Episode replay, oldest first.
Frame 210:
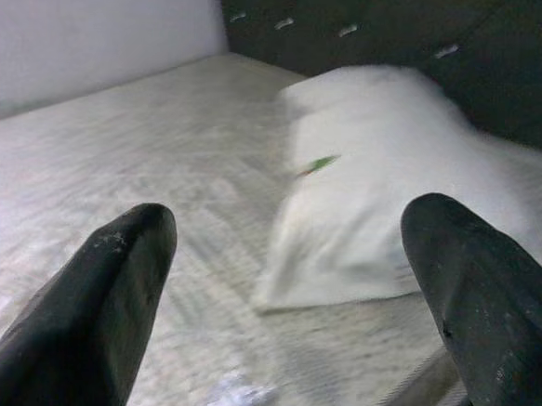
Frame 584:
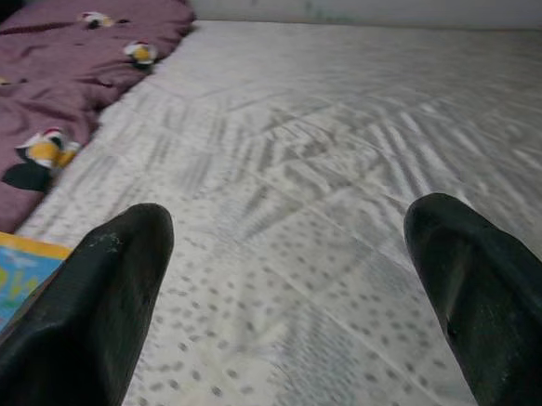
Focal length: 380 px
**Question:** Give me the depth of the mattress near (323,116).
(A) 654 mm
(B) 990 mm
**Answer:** (A) 654 mm

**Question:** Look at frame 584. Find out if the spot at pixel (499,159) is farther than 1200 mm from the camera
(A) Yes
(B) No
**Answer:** (B) No

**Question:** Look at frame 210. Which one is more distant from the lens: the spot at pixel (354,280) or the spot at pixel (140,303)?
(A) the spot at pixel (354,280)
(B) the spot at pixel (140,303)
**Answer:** (A) the spot at pixel (354,280)

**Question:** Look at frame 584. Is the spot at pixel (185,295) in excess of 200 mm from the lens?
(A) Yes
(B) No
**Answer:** (A) Yes

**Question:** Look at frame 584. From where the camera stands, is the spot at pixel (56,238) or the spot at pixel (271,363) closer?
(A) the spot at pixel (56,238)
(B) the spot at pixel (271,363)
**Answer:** (B) the spot at pixel (271,363)

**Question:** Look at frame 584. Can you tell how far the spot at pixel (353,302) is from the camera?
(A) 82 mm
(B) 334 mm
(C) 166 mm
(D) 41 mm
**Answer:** (B) 334 mm

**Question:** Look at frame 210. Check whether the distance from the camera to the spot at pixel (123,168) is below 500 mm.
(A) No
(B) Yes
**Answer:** (A) No

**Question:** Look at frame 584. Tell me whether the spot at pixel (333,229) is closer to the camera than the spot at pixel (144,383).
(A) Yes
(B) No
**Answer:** (B) No

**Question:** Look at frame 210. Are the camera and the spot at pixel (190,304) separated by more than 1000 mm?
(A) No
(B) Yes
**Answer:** (A) No

